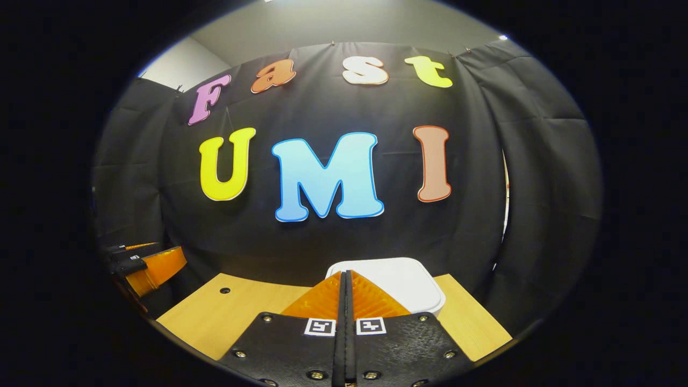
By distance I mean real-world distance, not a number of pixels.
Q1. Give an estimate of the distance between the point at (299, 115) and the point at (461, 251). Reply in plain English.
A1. In the real scene, the point at (299, 115) and the point at (461, 251) are separated by 77.3 cm, point to point.

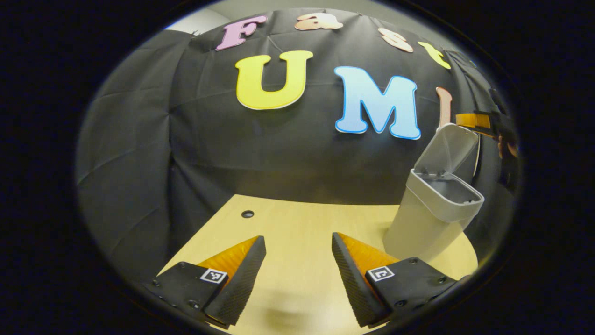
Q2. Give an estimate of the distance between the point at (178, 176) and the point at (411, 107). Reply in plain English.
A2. In the real scene, the point at (178, 176) and the point at (411, 107) are separated by 128.1 cm, point to point.

